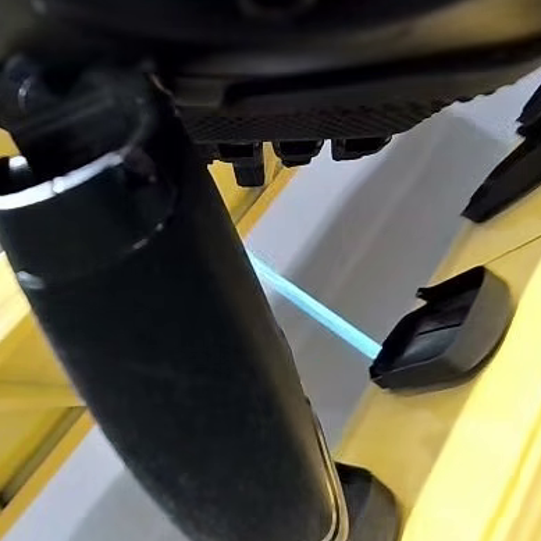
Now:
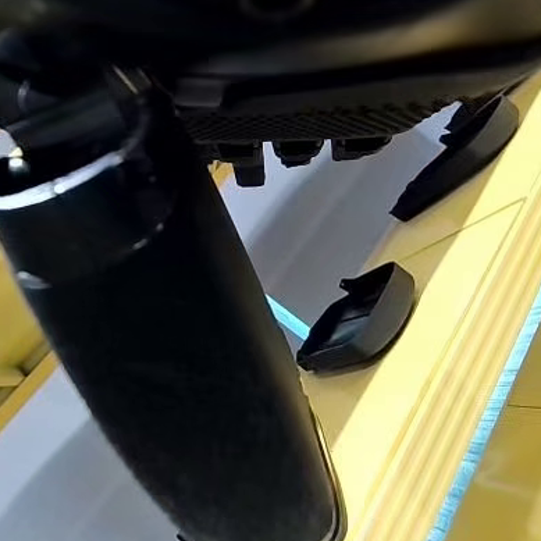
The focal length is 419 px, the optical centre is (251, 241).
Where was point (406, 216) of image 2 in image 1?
[481, 217]
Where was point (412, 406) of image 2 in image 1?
[530, 430]
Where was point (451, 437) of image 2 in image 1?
out of view
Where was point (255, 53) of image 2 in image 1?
on the gripper
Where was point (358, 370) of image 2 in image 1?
[448, 388]
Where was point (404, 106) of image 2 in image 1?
on the gripper
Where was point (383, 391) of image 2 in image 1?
[486, 412]
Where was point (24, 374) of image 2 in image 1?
hidden
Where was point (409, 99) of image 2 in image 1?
on the gripper
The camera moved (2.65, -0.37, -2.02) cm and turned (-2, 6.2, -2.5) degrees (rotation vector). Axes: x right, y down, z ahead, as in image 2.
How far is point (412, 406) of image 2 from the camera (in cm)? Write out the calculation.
In image 1: (530, 430)
Lens distortion: small
Without the rotation = (530, 430) rotated by (2, -6.2, 2.5) degrees = (458, 412)
Shift in x = 458 − 412 = 46 px
Pixels from centre = 458 − 251 = 207 px
Depth = (focal length × move right − pixels from centre × move ahead) ÷ shift = (419 × 2.65 − 207 × (-2.02)) ÷ 46 = (1110.35 − (-418.14)) ÷ 46 = 1528.49 ÷ 46 = 33.2 cm
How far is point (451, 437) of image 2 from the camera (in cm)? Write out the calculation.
In image 1: out of view, so can't triangulate
Depth by eye ≈ 32.3 cm
